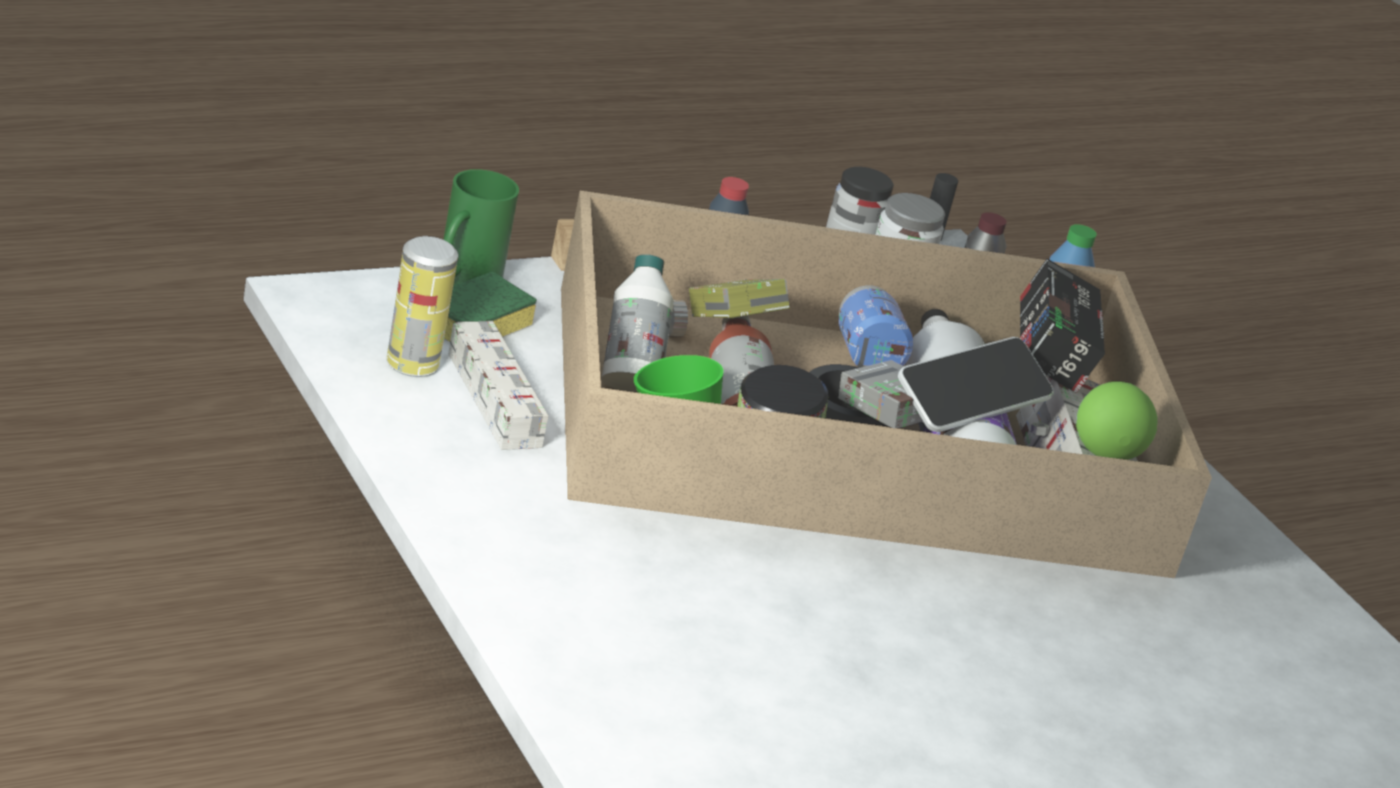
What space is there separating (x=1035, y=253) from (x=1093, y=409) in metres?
2.174

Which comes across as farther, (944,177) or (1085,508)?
(944,177)

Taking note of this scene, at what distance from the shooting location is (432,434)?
7.759ft

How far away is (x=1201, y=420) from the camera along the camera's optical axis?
13.494 ft

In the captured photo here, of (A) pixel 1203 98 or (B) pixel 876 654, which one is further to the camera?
(A) pixel 1203 98

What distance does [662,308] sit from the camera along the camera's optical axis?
2472 mm

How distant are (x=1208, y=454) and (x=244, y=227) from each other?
1610 mm

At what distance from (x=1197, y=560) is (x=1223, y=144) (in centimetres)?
283.3

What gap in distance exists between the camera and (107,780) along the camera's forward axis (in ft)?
9.396

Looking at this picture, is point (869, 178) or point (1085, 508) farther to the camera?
point (869, 178)

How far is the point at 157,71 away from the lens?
14.554 feet

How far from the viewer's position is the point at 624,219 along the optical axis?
2.603m

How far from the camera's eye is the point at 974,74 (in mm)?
5184

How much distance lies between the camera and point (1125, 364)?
2609 millimetres

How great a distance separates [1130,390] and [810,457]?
1.067 ft

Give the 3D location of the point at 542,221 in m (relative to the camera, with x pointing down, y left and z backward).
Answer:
(-0.296, 0.270, -4.244)

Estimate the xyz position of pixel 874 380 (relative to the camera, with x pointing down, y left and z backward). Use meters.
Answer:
(-0.013, -0.171, -2.428)
